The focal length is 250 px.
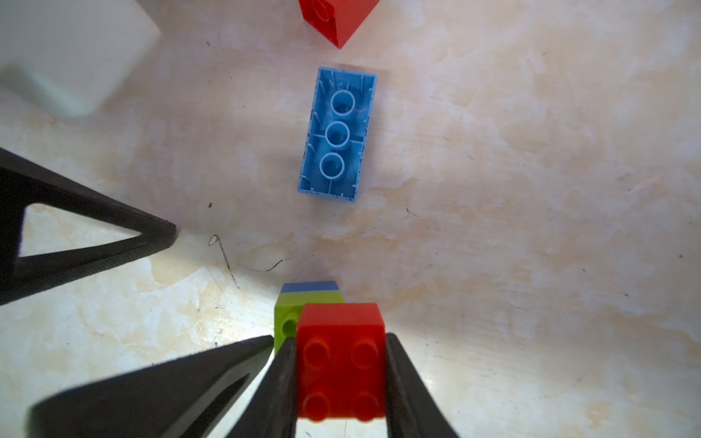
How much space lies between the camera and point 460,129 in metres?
0.148

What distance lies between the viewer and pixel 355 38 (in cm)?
15.6

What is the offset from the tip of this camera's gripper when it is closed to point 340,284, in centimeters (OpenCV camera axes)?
(-0.2, -0.9, 5.4)

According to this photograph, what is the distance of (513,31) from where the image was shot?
0.148 meters

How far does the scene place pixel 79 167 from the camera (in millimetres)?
167

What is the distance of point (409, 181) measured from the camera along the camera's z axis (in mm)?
149

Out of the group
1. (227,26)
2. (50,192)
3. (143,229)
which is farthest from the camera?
(227,26)

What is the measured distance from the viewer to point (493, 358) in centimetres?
14.0

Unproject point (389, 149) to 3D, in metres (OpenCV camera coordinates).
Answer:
(0.029, -0.035, 0.151)

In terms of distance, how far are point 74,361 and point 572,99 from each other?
34.6cm

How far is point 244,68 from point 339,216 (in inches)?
4.32

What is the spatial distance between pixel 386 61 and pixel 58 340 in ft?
0.894

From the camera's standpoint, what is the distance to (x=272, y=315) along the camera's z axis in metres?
0.151

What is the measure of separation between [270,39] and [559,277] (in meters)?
0.221

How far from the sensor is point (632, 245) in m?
0.137

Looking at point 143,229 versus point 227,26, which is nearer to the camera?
point 143,229

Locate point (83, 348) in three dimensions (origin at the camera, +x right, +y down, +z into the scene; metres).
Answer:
(-0.168, 0.084, 0.160)

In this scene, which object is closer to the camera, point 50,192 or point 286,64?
point 50,192

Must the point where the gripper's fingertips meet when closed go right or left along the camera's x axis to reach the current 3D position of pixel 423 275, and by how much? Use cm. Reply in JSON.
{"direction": "right", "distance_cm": 4.8}

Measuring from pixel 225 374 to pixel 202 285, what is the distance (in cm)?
9.2

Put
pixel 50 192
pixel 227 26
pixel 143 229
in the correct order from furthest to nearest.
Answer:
pixel 227 26 → pixel 143 229 → pixel 50 192

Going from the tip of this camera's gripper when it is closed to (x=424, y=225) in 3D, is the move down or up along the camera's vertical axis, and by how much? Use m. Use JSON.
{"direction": "up", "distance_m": 0.042}

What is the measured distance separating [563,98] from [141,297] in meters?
0.284

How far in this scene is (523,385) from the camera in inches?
5.43

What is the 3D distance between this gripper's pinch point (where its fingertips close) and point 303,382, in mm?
18

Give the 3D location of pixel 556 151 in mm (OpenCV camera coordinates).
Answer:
(125, -32, 143)

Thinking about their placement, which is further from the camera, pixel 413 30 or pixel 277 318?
pixel 413 30
